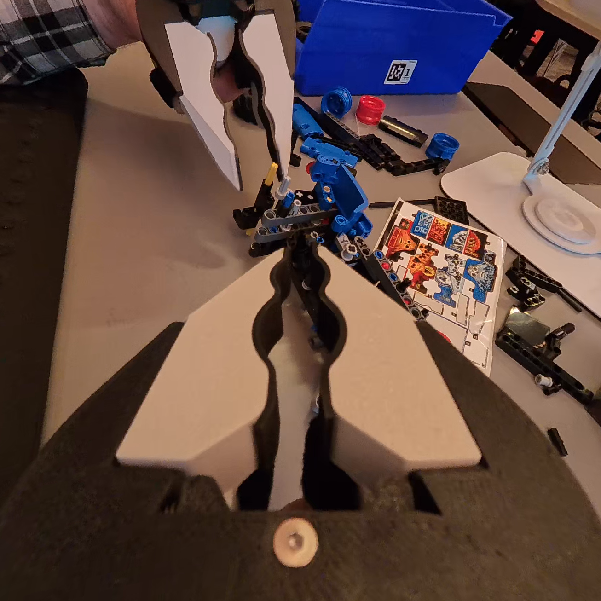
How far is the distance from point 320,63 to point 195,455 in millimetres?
452

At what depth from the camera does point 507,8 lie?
1.973m

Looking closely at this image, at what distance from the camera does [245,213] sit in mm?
261

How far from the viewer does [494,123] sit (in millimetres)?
521

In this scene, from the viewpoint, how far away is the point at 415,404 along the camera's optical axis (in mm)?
74

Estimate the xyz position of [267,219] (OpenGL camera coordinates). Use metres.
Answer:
(-0.020, 0.049, -0.216)

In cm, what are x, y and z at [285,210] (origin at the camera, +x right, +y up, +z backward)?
(-0.9, 5.4, -21.9)

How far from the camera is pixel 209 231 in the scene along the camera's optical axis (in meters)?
0.282

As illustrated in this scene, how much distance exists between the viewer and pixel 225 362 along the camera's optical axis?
0.083 m

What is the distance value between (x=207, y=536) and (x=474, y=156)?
490 millimetres

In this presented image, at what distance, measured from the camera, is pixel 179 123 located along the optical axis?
355 millimetres

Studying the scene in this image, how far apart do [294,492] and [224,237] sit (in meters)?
0.179

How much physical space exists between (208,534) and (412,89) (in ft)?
1.881

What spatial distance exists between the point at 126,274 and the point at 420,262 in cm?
22.6

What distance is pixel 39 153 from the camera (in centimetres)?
26.5

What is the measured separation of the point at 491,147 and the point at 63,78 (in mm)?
473

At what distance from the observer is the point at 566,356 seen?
0.925ft

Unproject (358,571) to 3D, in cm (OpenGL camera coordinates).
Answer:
(0.7, -3.4, -4.8)
